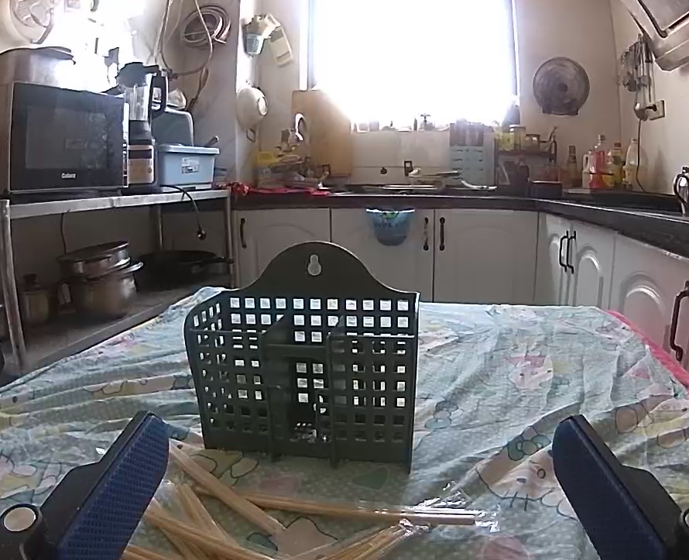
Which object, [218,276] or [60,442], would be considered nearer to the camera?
[60,442]

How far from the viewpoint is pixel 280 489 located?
31.3 cm

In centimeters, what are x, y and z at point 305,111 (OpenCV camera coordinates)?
(-20.4, -86.2, 233.5)

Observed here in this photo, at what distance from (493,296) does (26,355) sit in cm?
160.9

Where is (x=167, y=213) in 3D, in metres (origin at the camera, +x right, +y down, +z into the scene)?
(-0.792, -0.299, 2.016)

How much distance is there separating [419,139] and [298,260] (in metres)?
2.066

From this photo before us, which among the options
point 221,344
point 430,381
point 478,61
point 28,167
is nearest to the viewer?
point 221,344

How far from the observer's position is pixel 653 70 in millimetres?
1581

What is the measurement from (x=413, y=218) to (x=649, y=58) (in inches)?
51.37

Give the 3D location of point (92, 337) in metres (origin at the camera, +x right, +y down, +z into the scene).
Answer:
(-0.666, 0.148, 1.126)

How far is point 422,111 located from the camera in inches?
91.75

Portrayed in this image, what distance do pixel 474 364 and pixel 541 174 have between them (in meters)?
1.847

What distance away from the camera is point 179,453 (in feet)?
1.133

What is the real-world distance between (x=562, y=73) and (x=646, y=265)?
1.712 m

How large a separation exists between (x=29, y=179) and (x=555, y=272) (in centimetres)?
156.3

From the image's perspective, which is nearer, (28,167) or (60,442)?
(60,442)

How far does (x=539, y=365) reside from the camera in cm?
52.0

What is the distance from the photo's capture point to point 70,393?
1.479 feet

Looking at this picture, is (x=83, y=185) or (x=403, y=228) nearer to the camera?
(x=83, y=185)

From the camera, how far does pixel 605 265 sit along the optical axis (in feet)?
3.300

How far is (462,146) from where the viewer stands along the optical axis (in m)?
2.238

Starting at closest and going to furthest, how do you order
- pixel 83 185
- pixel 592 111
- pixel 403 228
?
1. pixel 83 185
2. pixel 403 228
3. pixel 592 111

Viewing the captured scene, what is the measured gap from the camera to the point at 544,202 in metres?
1.552
